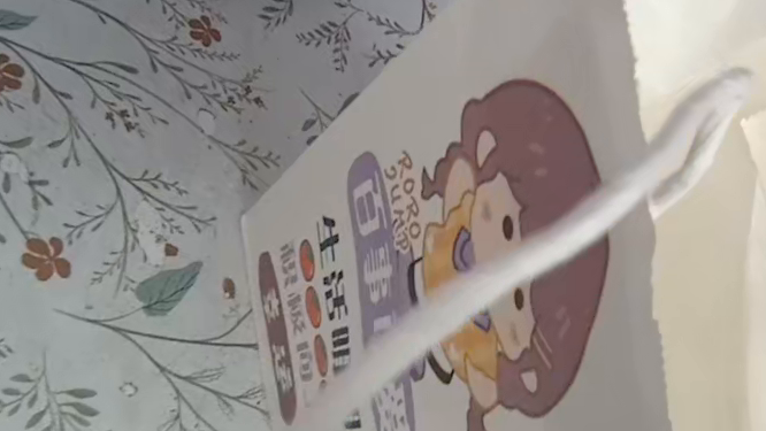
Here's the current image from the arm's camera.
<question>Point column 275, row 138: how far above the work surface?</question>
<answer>Its height is 0.000 m.</answer>
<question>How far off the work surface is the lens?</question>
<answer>The camera is at 0.366 m.</answer>
